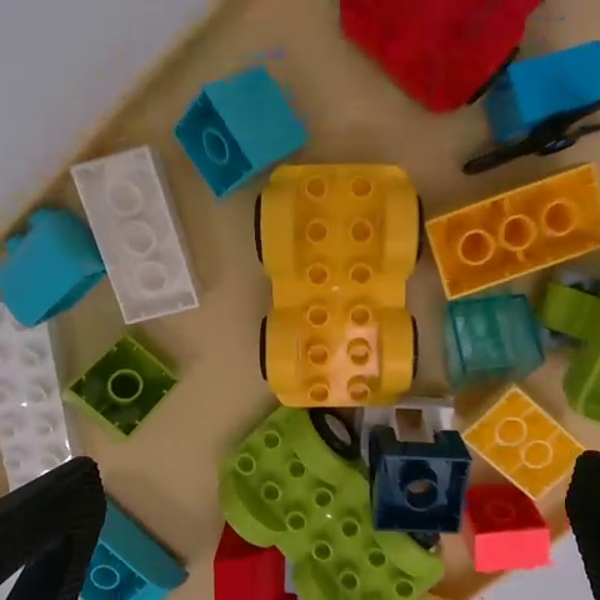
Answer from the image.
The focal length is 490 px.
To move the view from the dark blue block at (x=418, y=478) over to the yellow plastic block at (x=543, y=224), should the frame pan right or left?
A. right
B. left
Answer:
A.
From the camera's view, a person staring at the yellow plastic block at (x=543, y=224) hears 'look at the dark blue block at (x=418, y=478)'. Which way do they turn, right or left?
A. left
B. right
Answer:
A.
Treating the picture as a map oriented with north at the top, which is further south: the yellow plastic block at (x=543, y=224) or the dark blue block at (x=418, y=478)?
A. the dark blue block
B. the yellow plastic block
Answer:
A.
